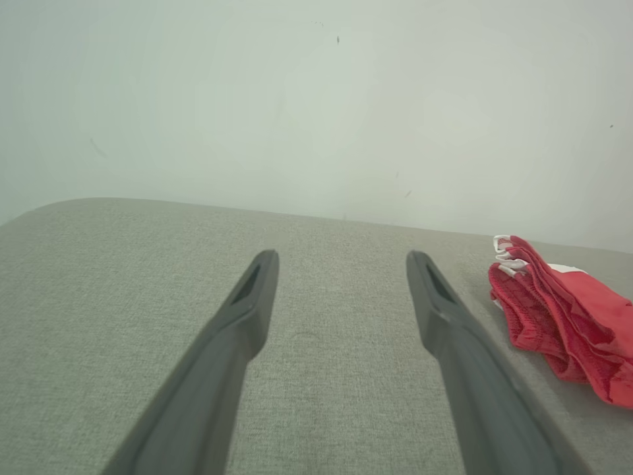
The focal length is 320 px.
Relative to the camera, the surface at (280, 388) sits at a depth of 0.213 metres.
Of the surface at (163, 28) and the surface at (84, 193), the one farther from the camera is the surface at (84, 193).
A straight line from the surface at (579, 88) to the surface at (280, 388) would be 0.747 metres long.
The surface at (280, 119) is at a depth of 0.585 metres.
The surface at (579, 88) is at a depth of 0.574 metres.
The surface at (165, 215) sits 0.418 metres from the camera.
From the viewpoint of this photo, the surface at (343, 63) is 0.550 metres away.
